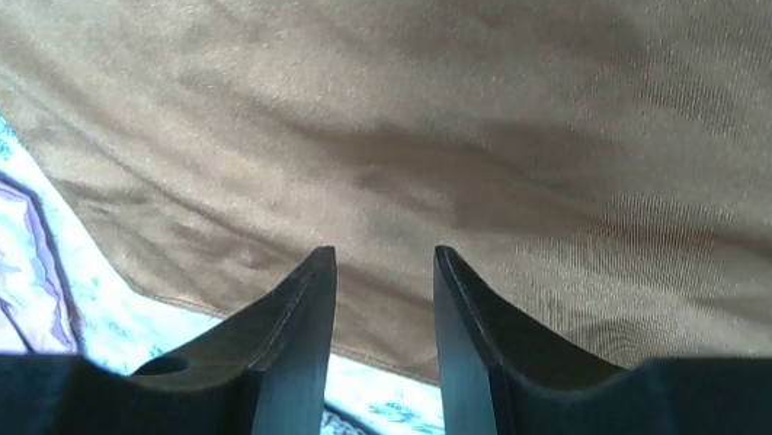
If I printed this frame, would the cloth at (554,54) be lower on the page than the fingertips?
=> No
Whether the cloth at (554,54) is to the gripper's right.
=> Yes
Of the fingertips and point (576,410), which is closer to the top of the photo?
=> The fingertips
